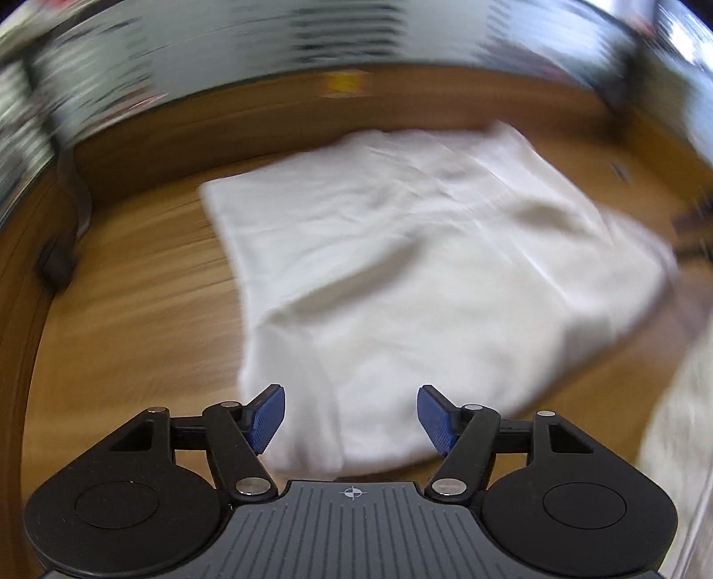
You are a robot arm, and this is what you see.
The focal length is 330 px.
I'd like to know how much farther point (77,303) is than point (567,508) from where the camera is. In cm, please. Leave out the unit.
28.7
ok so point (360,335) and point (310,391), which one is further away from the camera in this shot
point (360,335)
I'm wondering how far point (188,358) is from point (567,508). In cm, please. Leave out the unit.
31.4
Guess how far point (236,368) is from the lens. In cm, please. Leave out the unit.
28.3
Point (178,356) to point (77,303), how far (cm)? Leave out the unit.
21.0
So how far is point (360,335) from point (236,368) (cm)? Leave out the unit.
11.6
